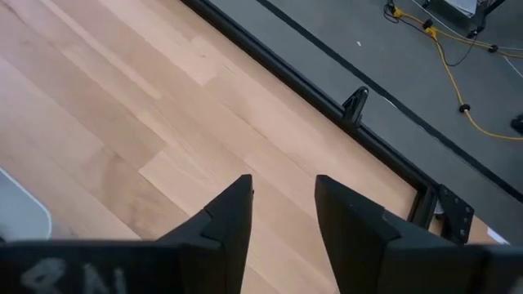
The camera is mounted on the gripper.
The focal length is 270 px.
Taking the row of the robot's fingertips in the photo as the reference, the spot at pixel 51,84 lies above it.
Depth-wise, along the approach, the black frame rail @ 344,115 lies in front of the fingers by 31.1cm.
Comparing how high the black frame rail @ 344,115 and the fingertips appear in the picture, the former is higher.
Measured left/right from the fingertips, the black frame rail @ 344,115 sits 11.7cm right.
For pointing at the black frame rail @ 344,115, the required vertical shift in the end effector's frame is down.
